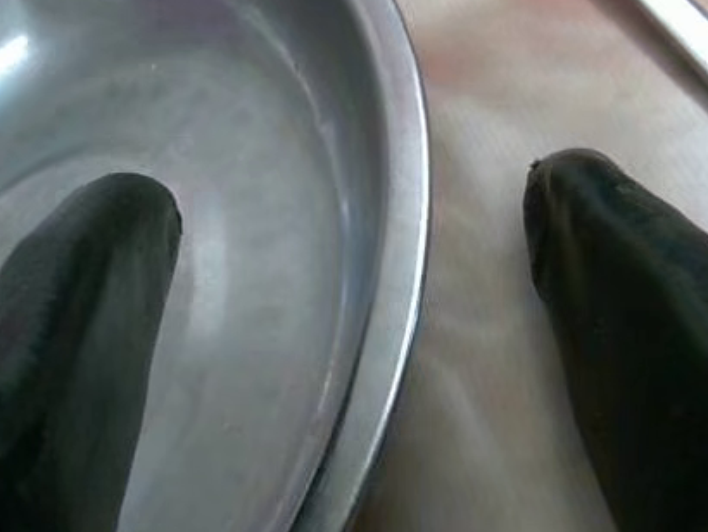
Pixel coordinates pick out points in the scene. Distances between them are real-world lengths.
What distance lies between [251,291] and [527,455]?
0.055 metres

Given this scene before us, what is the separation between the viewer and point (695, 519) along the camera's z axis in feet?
0.211

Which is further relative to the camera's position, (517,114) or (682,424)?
(517,114)

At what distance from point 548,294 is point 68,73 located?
0.135 m

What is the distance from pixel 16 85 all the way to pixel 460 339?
0.440ft

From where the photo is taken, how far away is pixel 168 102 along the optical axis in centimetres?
15.4

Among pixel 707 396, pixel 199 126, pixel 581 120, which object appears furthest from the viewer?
pixel 199 126

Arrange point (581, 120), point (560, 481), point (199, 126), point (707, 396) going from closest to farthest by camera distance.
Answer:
point (707, 396)
point (560, 481)
point (581, 120)
point (199, 126)

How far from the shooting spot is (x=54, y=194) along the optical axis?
15.6 centimetres

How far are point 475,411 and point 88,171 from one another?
0.104 metres

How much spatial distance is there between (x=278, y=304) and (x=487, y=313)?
0.116ft

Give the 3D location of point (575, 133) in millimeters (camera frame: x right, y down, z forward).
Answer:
(35, -21, 112)

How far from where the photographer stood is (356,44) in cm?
10.4

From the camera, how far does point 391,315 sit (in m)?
0.076

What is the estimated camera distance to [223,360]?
11.7 centimetres

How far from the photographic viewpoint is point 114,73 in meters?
0.164

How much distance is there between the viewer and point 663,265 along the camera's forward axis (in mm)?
68

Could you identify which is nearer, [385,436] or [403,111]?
[385,436]

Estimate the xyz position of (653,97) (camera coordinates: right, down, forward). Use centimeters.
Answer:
(4.6, -2.6, 11.0)

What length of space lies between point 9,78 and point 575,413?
158mm

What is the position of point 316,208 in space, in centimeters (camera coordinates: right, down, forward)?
(-0.7, -1.0, 12.0)

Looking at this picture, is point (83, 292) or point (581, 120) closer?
point (83, 292)

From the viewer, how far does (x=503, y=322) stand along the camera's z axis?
0.101m
